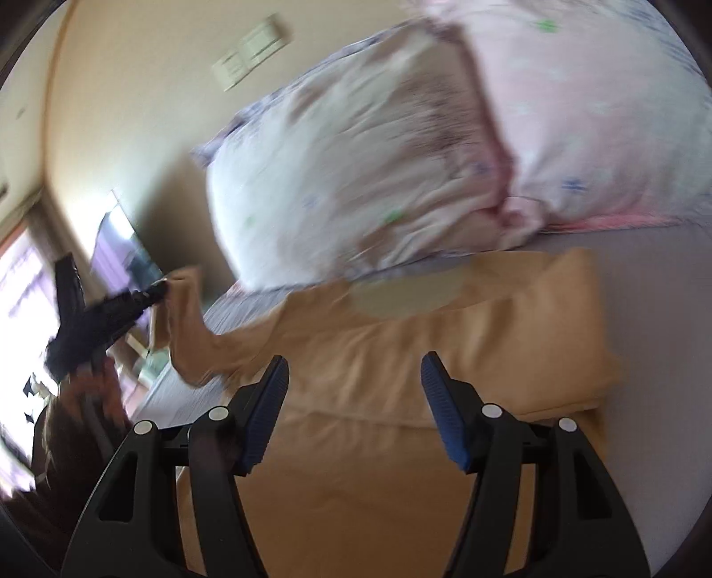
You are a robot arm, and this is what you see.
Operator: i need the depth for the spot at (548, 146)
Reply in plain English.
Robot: The spot at (548, 146) lies at roughly 203 mm from the camera.
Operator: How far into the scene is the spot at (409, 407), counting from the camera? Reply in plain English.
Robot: Looking through the camera, the spot at (409, 407) is about 221 mm away.
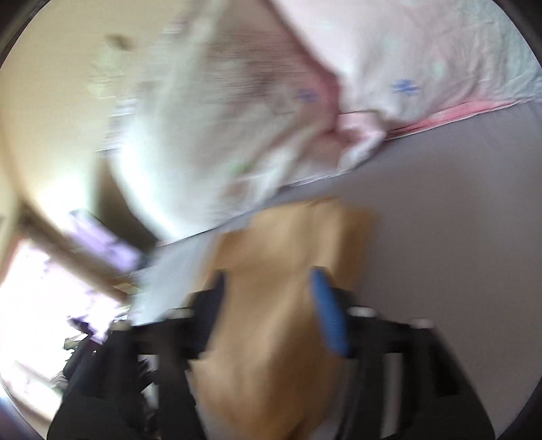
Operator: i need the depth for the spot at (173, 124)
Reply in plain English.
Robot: The spot at (173, 124) lies at roughly 285 mm from the camera.
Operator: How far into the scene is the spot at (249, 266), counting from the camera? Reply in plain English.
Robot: Looking through the camera, the spot at (249, 266) is about 240 mm away.
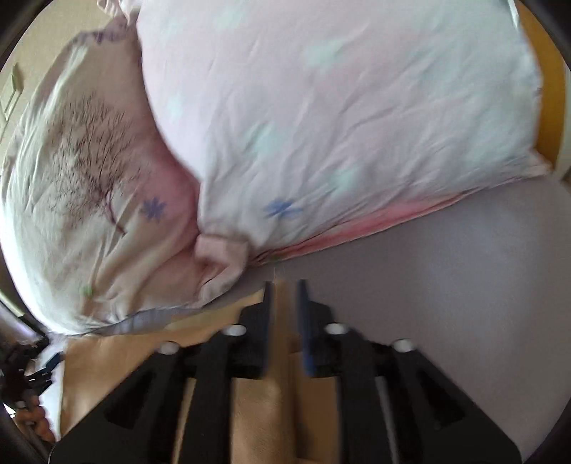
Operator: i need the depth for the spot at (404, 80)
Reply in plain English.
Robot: The spot at (404, 80) lies at roughly 89 mm from the camera.
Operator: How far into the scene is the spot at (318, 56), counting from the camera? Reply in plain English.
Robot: Looking through the camera, the spot at (318, 56) is about 86 mm away.
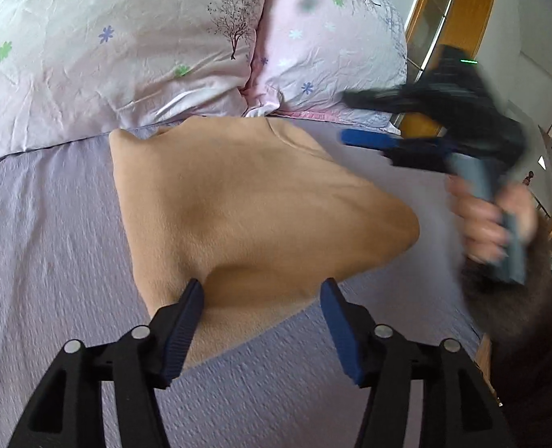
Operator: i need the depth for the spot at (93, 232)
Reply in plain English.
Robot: The spot at (93, 232) lies at roughly 157 mm from the camera.
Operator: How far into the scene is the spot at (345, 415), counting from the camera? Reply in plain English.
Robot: Looking through the camera, the spot at (345, 415) is about 118 mm away.
